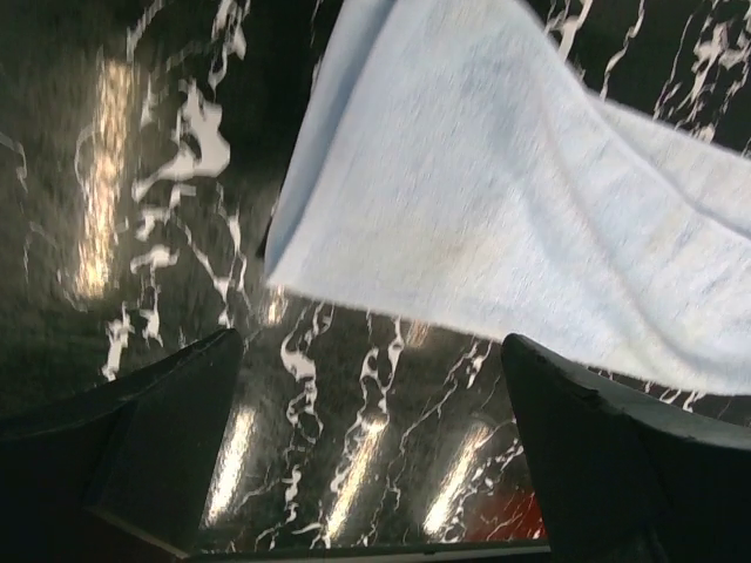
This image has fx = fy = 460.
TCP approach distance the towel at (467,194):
12 centimeters
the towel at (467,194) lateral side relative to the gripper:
right
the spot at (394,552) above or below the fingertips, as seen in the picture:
below
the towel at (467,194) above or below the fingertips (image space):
above
